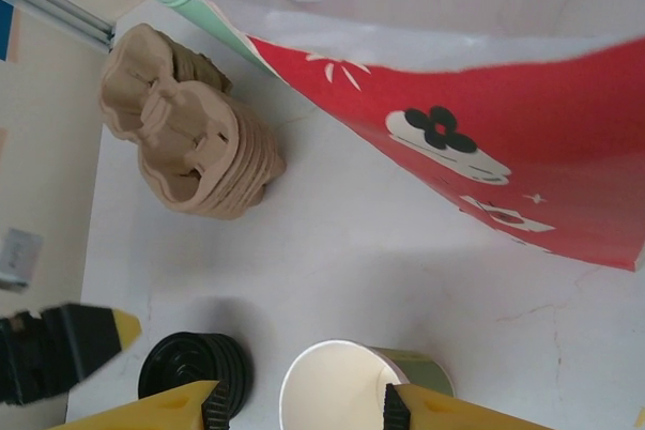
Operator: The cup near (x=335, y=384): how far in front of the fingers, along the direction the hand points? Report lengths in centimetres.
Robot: around 14.8 centimetres
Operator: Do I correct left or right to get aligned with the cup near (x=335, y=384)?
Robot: right
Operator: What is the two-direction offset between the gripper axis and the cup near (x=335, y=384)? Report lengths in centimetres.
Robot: right: 2.1 centimetres / down: 13.9 centimetres
